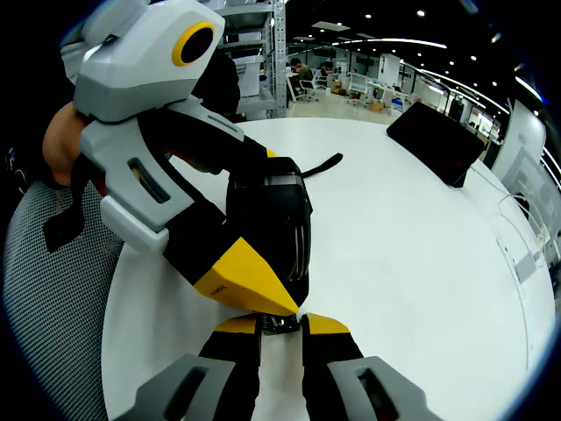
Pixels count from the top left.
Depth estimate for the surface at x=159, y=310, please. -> 126 millimetres
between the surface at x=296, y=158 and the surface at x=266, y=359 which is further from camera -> the surface at x=296, y=158
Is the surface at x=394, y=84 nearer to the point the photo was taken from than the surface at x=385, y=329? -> no
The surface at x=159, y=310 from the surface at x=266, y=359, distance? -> 102 millimetres
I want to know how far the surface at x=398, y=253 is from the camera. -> 161 millimetres
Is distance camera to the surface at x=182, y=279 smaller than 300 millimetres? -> yes
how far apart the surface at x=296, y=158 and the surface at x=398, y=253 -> 205 millimetres
